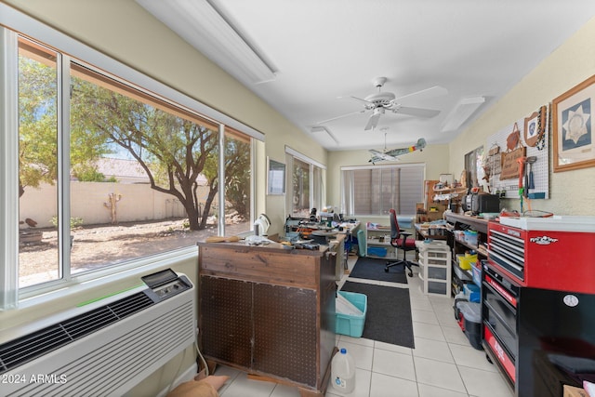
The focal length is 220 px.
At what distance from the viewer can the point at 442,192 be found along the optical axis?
4660 millimetres

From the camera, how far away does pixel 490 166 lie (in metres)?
2.98

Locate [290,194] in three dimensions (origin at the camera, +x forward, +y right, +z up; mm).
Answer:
(3938, -122, 65)

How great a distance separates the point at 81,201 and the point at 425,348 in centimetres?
296

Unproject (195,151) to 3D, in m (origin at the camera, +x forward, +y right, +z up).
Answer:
(2.12, -0.96, 0.45)

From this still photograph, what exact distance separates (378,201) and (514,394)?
465 cm

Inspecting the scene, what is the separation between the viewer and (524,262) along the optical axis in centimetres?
138

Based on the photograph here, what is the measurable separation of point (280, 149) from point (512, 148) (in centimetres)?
283

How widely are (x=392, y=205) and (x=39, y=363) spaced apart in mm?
6002

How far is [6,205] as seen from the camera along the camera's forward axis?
975 millimetres

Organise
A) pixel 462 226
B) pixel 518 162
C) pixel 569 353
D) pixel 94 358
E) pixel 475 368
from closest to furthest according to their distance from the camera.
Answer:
1. pixel 94 358
2. pixel 569 353
3. pixel 475 368
4. pixel 518 162
5. pixel 462 226

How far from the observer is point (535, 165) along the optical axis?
2158mm

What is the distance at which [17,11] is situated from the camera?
98 centimetres

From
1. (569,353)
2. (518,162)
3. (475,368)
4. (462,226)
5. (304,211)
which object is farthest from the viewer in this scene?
(304,211)

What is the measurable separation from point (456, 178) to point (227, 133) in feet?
15.0

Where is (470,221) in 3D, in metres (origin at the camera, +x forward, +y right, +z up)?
(2.51, 1.94, -0.26)

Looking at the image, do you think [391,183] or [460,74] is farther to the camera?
[391,183]

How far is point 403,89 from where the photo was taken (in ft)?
8.70

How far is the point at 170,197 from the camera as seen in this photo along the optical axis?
1894 millimetres

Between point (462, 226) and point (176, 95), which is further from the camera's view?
point (462, 226)

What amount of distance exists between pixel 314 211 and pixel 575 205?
3.22 m

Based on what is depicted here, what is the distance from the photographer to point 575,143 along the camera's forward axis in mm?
1691

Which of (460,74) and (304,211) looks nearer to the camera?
(460,74)
